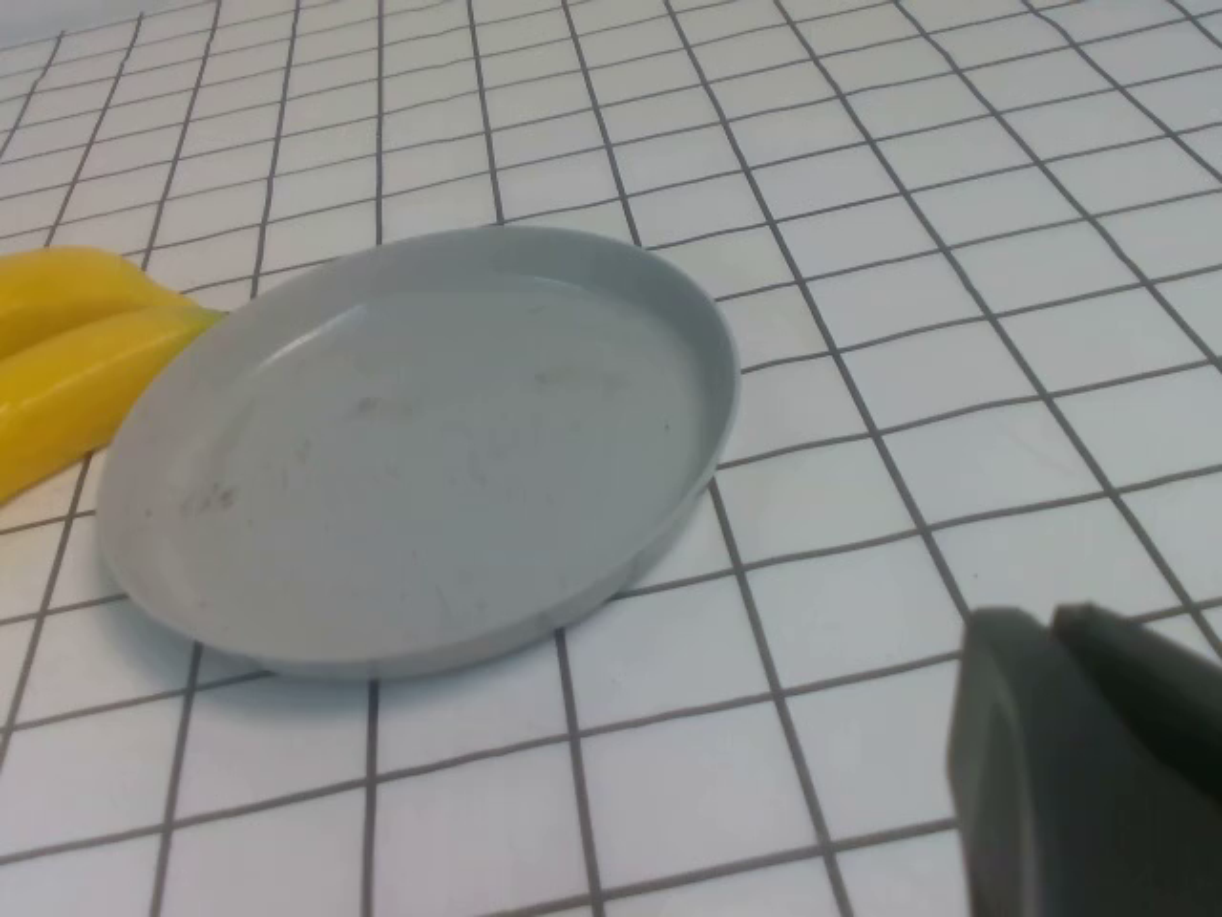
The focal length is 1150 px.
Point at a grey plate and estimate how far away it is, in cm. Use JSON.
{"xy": [421, 442], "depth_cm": 36.0}
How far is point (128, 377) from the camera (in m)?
0.379
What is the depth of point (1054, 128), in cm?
43.6
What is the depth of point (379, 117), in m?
0.549
